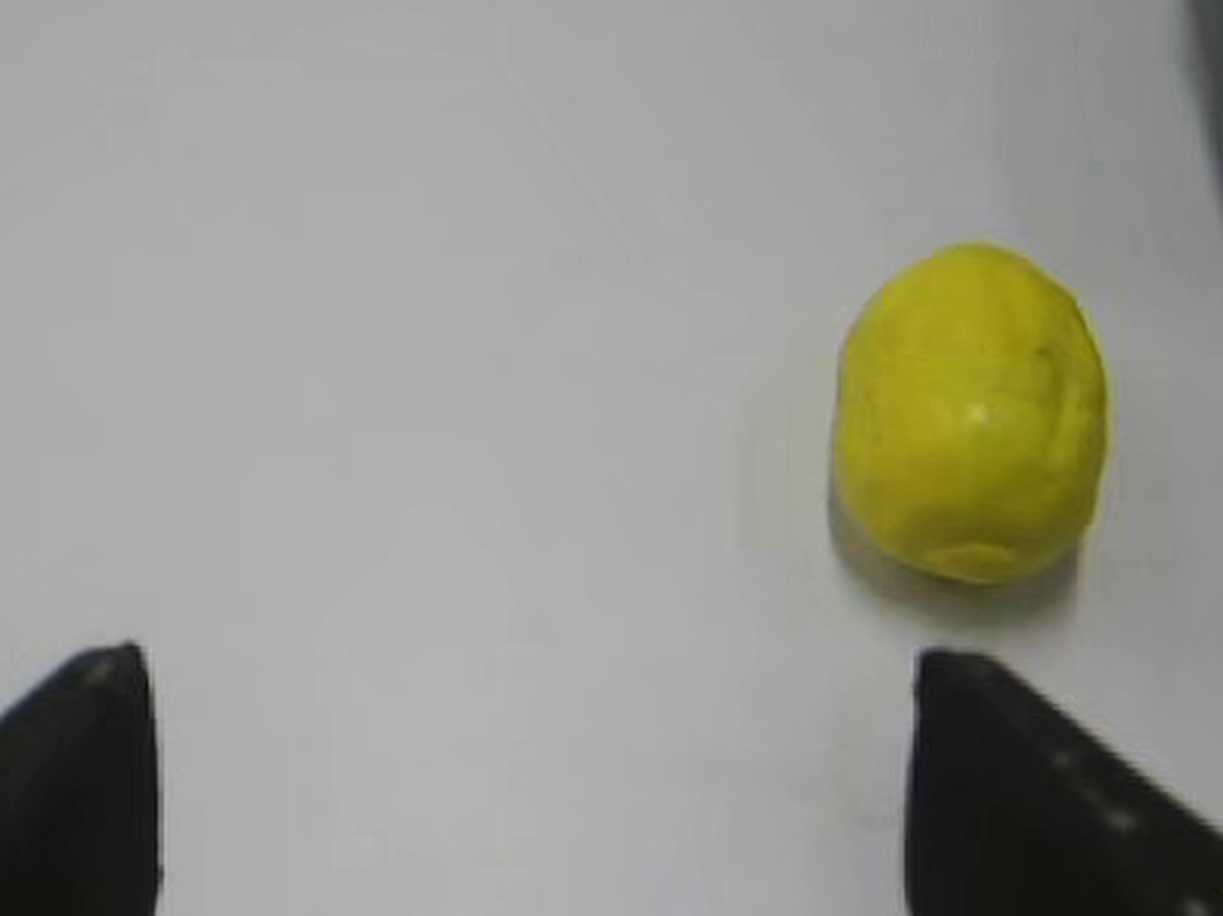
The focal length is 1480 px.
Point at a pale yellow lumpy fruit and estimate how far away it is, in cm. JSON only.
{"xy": [972, 414], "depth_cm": 34.6}
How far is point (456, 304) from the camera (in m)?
0.453
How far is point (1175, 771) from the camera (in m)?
0.350
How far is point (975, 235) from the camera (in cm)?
45.5
